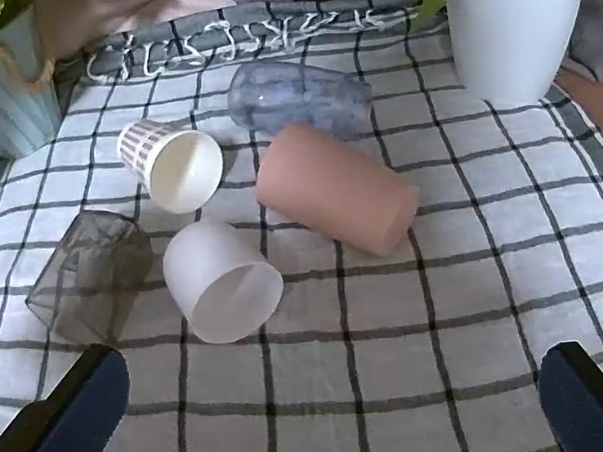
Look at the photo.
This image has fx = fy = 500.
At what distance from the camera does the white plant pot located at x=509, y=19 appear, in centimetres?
40.7 centimetres

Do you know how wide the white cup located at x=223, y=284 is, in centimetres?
6.3 centimetres

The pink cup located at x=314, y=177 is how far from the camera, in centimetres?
35.6 centimetres

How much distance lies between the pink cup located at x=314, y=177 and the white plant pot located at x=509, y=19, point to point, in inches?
9.0 inches

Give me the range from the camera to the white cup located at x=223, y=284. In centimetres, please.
31.2 centimetres

